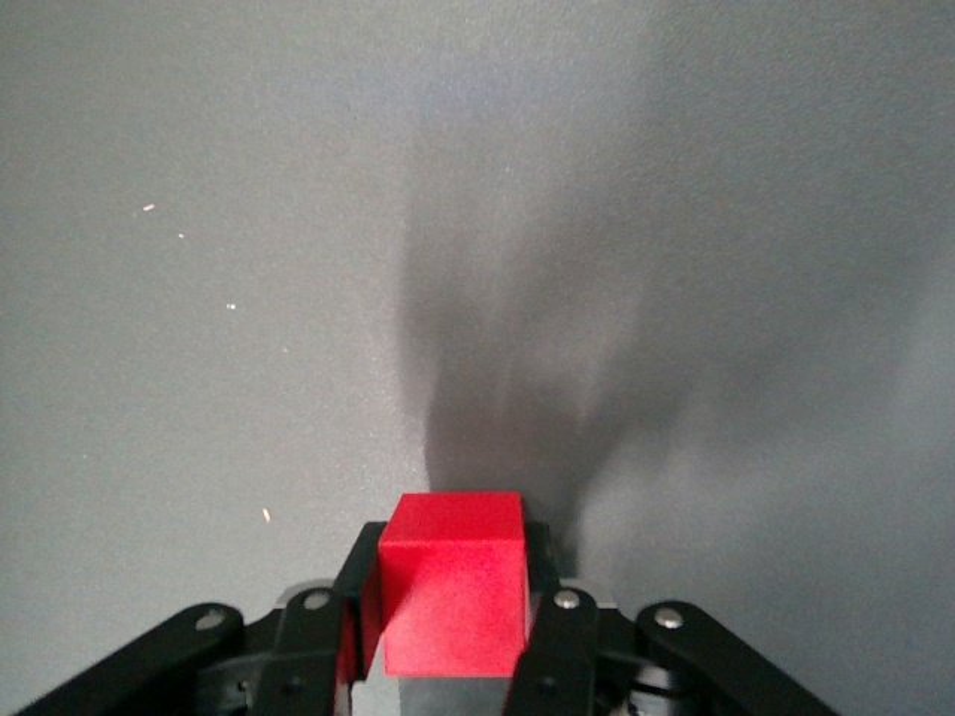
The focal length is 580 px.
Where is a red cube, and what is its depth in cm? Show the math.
Pixel: (452, 552)
Edge pixels: (453, 492), (453, 676)
Apparent span = 676 − 492 = 184 px
Actual span ≈ 4.7 cm
Distance = focal length × actual span / apparent span = 580 × 4.7 / 184 = 14.8 cm
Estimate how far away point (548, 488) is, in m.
0.171
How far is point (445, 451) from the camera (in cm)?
17.3
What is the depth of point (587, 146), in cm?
14.6
